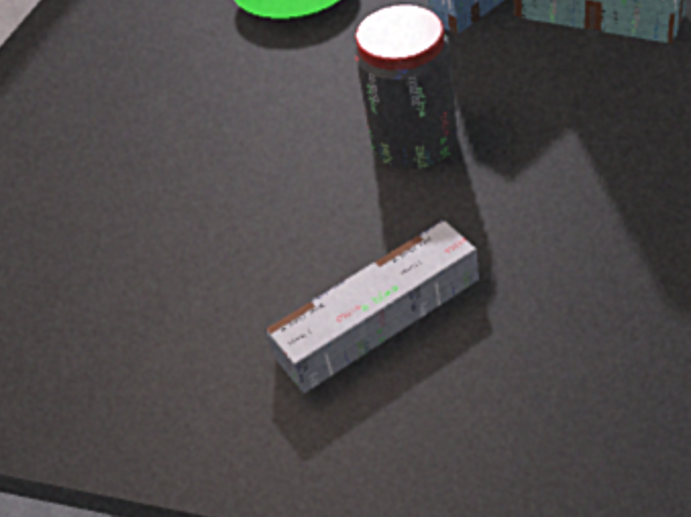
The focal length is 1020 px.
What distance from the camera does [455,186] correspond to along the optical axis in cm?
92.9

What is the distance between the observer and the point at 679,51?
100.8cm

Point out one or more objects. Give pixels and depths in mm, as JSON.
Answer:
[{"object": "jar", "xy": [406, 86], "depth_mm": 872}]

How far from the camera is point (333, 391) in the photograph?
80.2 centimetres

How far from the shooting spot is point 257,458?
0.773 m

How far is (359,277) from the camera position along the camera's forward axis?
82.1 cm

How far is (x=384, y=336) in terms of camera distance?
2.694ft

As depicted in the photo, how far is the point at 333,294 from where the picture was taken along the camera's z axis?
32.06 inches

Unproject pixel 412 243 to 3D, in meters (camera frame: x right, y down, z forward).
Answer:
(0.056, -0.013, 0.837)

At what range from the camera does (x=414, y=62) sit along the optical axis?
0.859 meters
